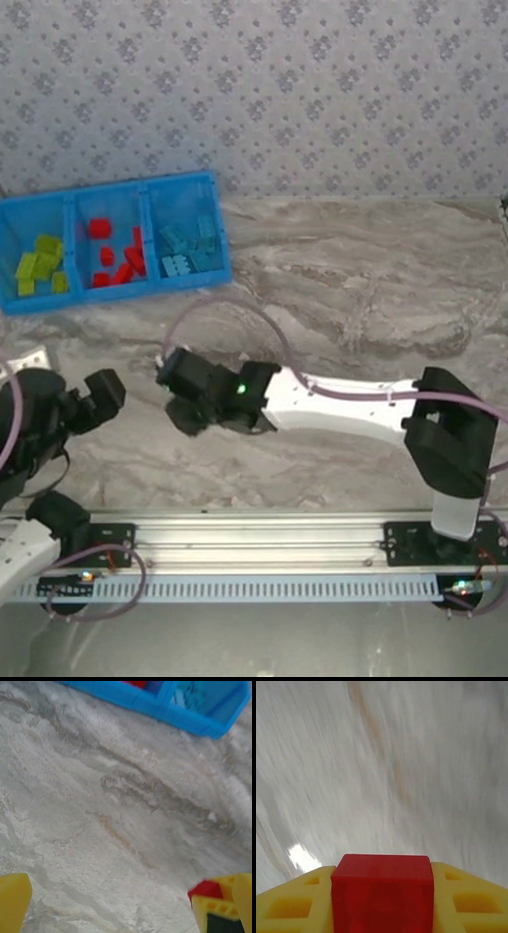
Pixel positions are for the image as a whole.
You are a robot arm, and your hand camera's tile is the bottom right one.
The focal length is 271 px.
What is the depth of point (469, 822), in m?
0.181
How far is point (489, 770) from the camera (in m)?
0.184
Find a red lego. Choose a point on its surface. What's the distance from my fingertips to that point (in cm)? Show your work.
Where the fingertips would meet: at (381, 880), depth ≈ 9.3 cm
Red lego: at (382, 905), depth ≈ 7.6 cm
Forward = object depth - fingertip depth = 7.6 - 9.3 = -1.7 cm
Right of the fingertips ≈ 0.0 cm
Down from the fingertips ≈ 0.1 cm
Straight-line distance = sqrt(forward^2 + right^2 + down^2) = sqrt((-1.7)^2 + 0.0^2 + 0.1^2) = 1.7 cm
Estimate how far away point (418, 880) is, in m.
0.074
